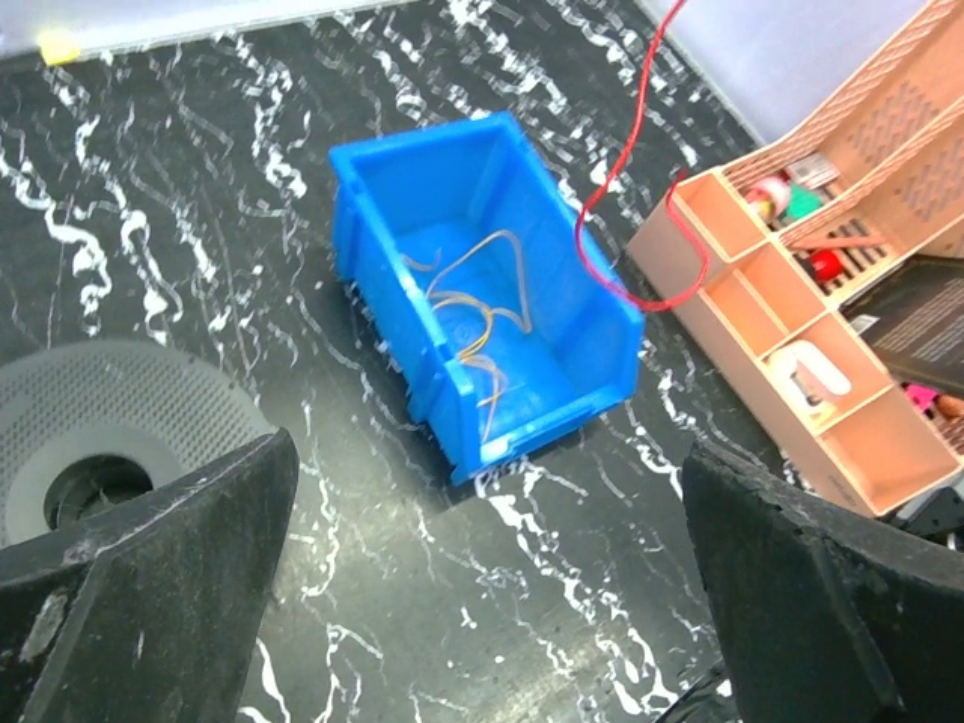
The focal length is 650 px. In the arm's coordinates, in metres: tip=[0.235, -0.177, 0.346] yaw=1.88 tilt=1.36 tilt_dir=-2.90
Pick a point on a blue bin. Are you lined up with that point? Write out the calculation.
Blue bin: pixel (446, 184)
Going straight down, the gripper lands at: (342, 612)
Gap right in the image ≈ 0.044 m
Gap up in the image ≈ 0.329 m
Image right, in the arm's axes = (cos(yaw), sin(yaw)) = (cos(1.88), sin(1.88)) = (-0.304, 0.953)
Image up, in the arm's axes = (-sin(yaw), cos(yaw)) = (-0.953, -0.304)
Move = gap right × image right + gap up × image up = 0.044 × (-0.304, 0.953) + 0.329 × (-0.953, -0.304) = (-0.327, -0.058) m
New position = tip + move = (0.235, -0.177) + (-0.327, -0.058) = (-0.092, -0.235) m
Distance to move = √((-0.327)² + (-0.058)²) = 0.332 m
Lined up (within 0.02 m)? 0.332 ≥ 0.02, so no
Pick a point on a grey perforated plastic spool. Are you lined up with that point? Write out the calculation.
Grey perforated plastic spool: pixel (127, 399)
Going straight down, the gripper lands at: (342, 612)
Gap right in the image ≈ -0.144 m
Gap up in the image ≈ 0.107 m
Image right, in the arm's axes = (cos(yaw), sin(yaw)) = (cos(1.88), sin(1.88)) = (-0.304, 0.953)
Image up, in the arm's axes = (-sin(yaw), cos(yaw)) = (-0.953, -0.304)
Move = gap right × image right + gap up × image up = -0.144 × (-0.304, 0.953) + 0.107 × (-0.953, -0.304) = (-0.058, -0.170) m
New position = tip + move = (0.235, -0.177) + (-0.058, -0.170) = (0.177, -0.347) m
Distance to move = √((-0.058)² + (-0.170)²) = 0.180 m
Lined up (within 0.02 m)? 0.180 ≥ 0.02, so no
